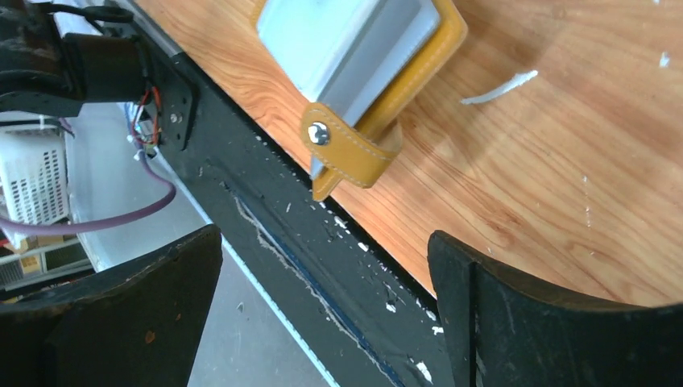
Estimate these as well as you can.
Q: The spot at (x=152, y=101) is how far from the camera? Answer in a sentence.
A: The spot at (x=152, y=101) lies at roughly 35.7 centimetres from the camera.
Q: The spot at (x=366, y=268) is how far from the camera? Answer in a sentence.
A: The spot at (x=366, y=268) lies at roughly 23.0 centimetres from the camera.
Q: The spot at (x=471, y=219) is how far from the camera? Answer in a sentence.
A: The spot at (x=471, y=219) lies at roughly 17.5 centimetres from the camera.
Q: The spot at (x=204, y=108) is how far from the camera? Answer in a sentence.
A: The spot at (x=204, y=108) lies at roughly 31.2 centimetres from the camera.
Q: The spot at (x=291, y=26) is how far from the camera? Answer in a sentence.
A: The spot at (x=291, y=26) lies at roughly 20.7 centimetres from the camera.
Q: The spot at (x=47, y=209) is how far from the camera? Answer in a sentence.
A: The spot at (x=47, y=209) lies at roughly 70.5 centimetres from the camera.
